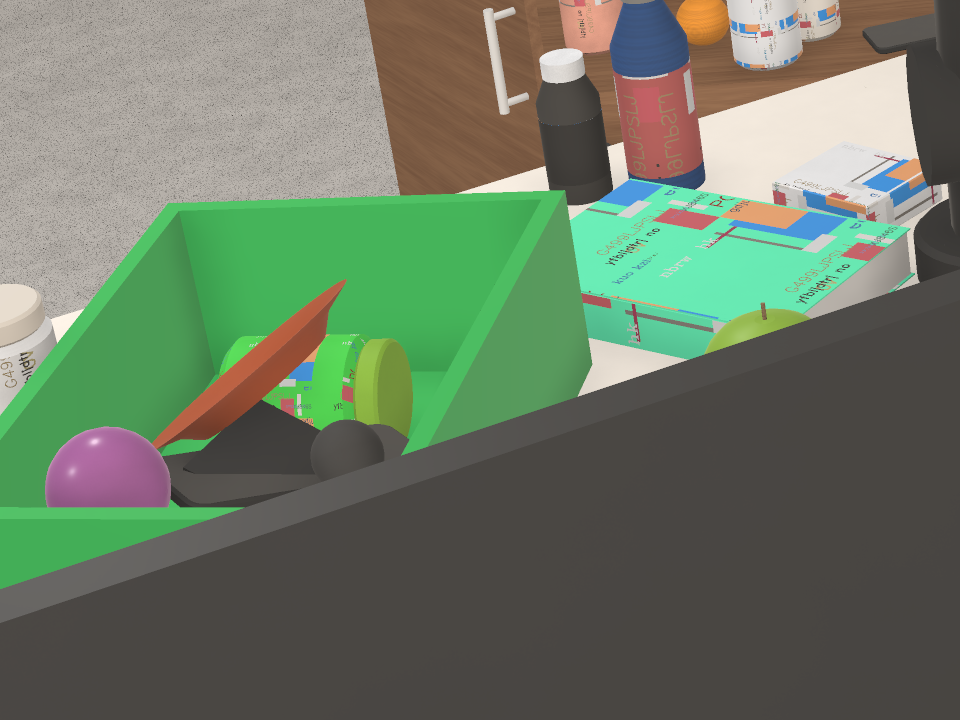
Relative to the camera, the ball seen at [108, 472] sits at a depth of 1.55 m.
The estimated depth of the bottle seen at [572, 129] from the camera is 2.04 m.
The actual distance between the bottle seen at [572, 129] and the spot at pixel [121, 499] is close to 0.59 m.
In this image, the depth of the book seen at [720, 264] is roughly 1.87 m.
